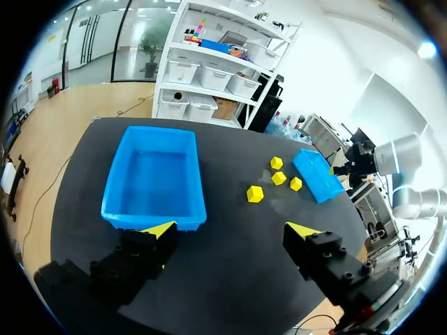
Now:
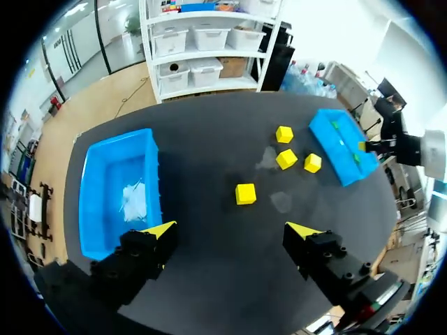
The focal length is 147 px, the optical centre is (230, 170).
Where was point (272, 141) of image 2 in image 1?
[268, 166]
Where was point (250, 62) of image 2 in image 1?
[239, 108]
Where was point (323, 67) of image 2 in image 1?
[303, 119]
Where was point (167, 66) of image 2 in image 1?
[171, 93]
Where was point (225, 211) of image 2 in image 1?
[240, 205]
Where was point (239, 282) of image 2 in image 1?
[254, 262]
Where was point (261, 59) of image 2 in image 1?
[251, 106]
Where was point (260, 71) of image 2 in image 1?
[247, 117]
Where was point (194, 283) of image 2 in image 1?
[217, 262]
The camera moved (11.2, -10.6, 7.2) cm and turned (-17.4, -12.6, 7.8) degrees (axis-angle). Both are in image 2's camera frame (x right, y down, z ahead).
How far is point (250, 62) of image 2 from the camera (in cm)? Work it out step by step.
In image 1: (239, 108)
Lens distortion: too large to triangulate
Depth by eye ≈ 148.4 cm
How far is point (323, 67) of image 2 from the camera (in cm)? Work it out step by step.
In image 1: (303, 119)
Lens distortion: too large to triangulate
Depth by eye ≈ 133.8 cm
